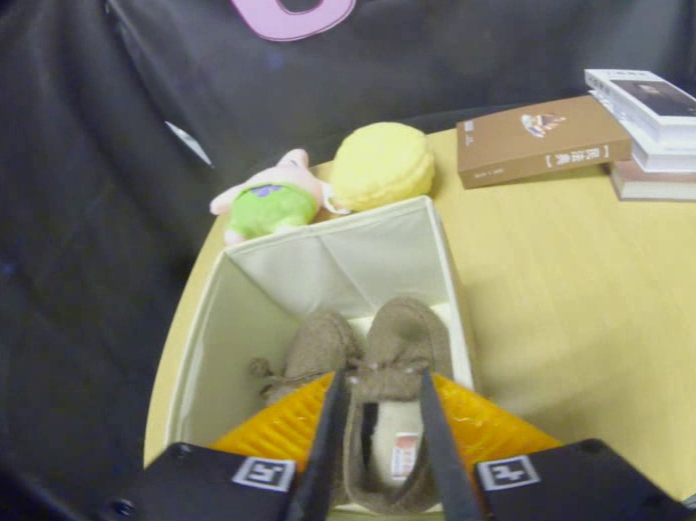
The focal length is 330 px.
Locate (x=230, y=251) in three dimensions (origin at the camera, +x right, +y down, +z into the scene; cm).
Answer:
(-10.9, -0.9, 29.0)

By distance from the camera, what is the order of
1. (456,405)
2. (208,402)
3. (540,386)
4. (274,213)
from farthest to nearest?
(274,213)
(540,386)
(208,402)
(456,405)

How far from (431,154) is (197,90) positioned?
0.69m

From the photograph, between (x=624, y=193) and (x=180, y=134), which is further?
(x=180, y=134)

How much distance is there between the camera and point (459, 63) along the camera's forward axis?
588 mm

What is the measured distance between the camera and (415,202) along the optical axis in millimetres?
229

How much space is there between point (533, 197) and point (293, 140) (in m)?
0.65

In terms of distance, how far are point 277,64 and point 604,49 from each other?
0.80 meters

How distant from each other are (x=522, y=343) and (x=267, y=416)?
0.28 metres

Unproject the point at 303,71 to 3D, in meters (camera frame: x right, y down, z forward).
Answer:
(-0.123, -0.514, 0.661)

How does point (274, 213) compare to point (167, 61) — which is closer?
point (274, 213)

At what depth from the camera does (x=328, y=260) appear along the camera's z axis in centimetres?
29.0

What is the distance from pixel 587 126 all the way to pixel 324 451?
0.54 meters

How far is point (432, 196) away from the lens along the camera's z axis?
0.48m

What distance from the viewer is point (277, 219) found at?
1.644ft

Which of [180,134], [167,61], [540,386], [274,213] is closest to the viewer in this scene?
[540,386]

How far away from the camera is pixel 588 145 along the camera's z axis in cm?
33.4

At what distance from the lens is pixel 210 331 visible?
24.7 centimetres

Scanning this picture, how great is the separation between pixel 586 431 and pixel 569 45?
2.784 ft

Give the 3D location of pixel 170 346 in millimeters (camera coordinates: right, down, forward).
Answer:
(-336, 183, 533)

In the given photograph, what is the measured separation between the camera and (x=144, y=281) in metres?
0.64

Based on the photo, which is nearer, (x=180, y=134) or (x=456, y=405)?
(x=456, y=405)

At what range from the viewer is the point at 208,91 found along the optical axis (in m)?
0.71
